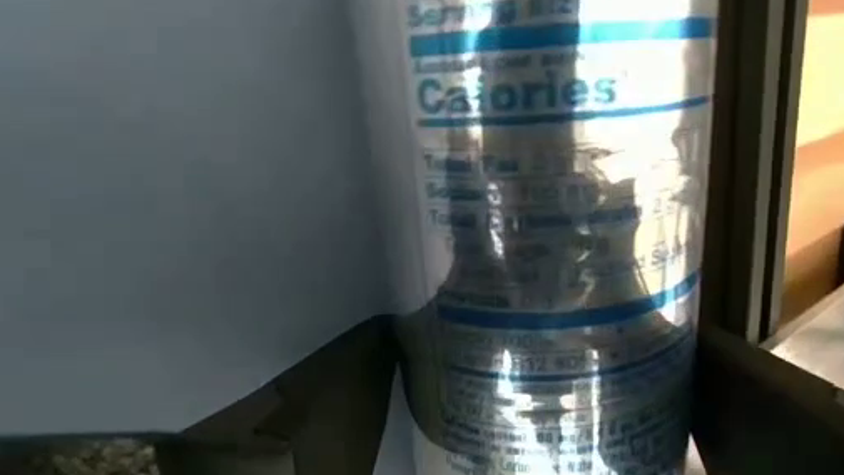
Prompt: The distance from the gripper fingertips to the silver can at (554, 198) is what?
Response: 0.047 m away.

